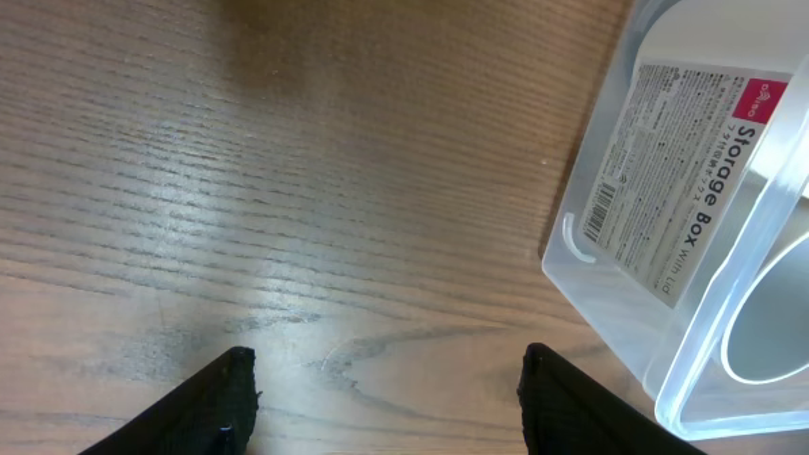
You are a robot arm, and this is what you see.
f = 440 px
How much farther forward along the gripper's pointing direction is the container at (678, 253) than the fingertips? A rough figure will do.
approximately 53 millimeters

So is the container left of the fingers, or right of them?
right

